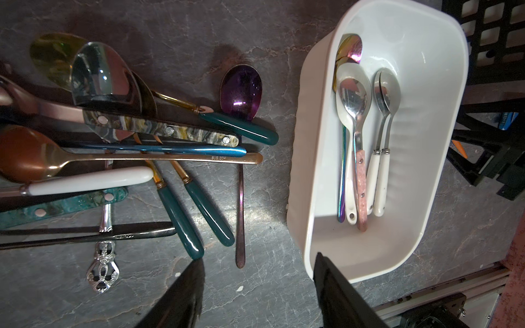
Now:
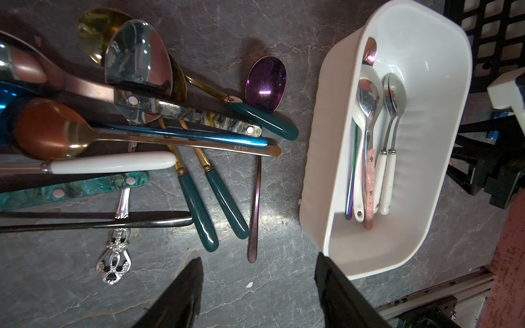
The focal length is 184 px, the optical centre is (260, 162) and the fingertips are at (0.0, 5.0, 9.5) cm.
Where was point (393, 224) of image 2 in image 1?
[388, 225]
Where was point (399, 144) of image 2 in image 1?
[393, 143]
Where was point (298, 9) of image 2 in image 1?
[274, 10]
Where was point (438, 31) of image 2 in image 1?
[426, 22]
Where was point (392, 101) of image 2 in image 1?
[384, 98]
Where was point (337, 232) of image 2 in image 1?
[330, 235]
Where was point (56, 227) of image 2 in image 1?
[43, 243]
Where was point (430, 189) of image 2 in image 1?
[426, 188]
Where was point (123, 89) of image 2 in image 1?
[92, 110]
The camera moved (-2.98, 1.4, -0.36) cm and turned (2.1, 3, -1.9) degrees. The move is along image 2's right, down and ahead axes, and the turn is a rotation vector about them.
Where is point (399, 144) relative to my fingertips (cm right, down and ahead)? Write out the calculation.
Match in image 1: (393, 143)
Lens distortion: small
Without the rotation = (393, 143) rotated by (-2.1, -3, 1.9) degrees = (379, 154)
Disparity in x = 379 − 399 = -20 px
Pixels from centre = 379 − 260 = 119 px
Depth = (focal length × move right − pixels from centre × move ahead) ÷ disparity = (184 × (-2.98) − 119 × (-0.36)) ÷ (-20) = (-548.32 − (-42.84)) ÷ (-20) = -505.48 ÷ (-20) = 25.3 cm
Right of the camera = (x − centre x) × depth ÷ focal length = (399 − 260) × 25.3 ÷ 184 = 19.1 cm
Down from the camera = (y − centre y) × depth ÷ focal length = (144 − 162) × 25.3 ÷ 184 = -2.5 cm
From the fingertips = (right, down, depth) − fingertips = (19.1, -2.5, 25.3) − (0.0, 5.0, 9.5) = (19.1, -7.5, 15.8) cm
Between the fingers? no
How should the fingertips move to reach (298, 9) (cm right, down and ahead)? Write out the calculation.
Match in image 1: (274, 10)
Lens distortion: small
Without the rotation = (274, 10) rotated by (-2.1, -3, 1.9) degrees = (269, 22)
Disparity in x = 269 − 298 = -29 px
Pixels from centre = 269 − 260 = 9 px
Depth = (focal length × move right − pixels from centre × move ahead) ÷ disparity = (184 × (-2.98) − 9 × (-0.36)) ÷ (-29) = (-548.32 − (-3.24)) ÷ (-29) = -545.08 ÷ (-29) = 18.8 cm
Right of the camera ≈ 3.9 cm
Down from the camera ≈ -14.6 cm
From the fingertips = (right, down, depth) − fingertips = (3.9, -14.6, 18.8) − (0.0, 5.0, 9.5) = (3.9, -19.6, 9.3) cm
Between the fingers? no
